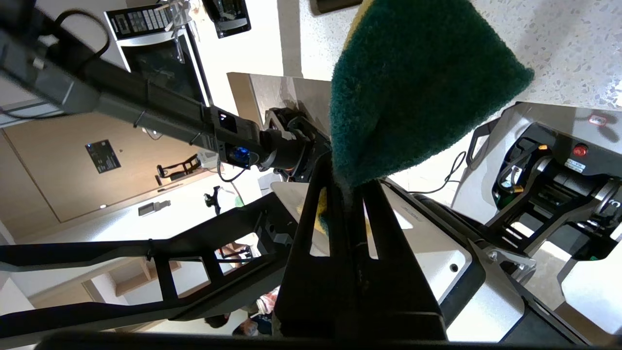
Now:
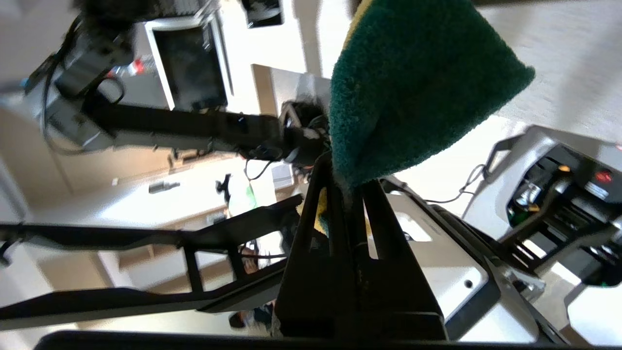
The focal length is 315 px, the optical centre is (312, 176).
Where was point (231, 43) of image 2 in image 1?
[204, 54]
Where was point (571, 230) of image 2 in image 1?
[556, 207]
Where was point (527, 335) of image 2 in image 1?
[513, 311]
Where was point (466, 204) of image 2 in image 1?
[453, 193]
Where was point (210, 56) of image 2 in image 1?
[185, 69]
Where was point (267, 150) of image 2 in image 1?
[247, 154]
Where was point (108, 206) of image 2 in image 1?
[95, 231]
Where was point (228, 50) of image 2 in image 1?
[202, 61]
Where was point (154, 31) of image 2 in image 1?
[123, 47]
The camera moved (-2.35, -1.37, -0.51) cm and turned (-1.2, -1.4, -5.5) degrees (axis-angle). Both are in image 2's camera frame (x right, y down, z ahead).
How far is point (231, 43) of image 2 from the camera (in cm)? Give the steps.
In image 1: (204, 54)
Lens distortion: small
Without the rotation = (204, 54) rotated by (1.2, 1.4, 5.5) degrees = (224, 38)
Shift in x = 224 - 231 = -7 px, too small to triangulate
Estimated depth ≈ 127.5 cm
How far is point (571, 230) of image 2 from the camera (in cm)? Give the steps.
In image 1: (556, 207)
Lens distortion: small
Without the rotation = (556, 207) rotated by (1.2, 1.4, 5.5) degrees = (564, 225)
Shift in x = 564 - 571 = -7 px, too small to triangulate
Estimated depth ≈ 82.3 cm
